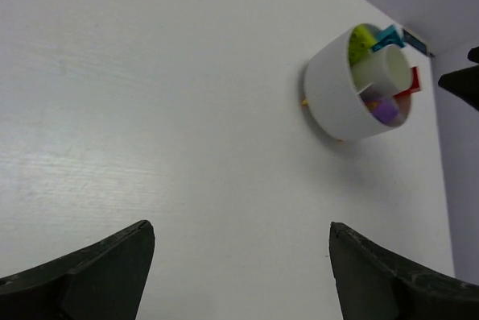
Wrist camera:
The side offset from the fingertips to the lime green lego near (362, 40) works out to 0.15 metres right.
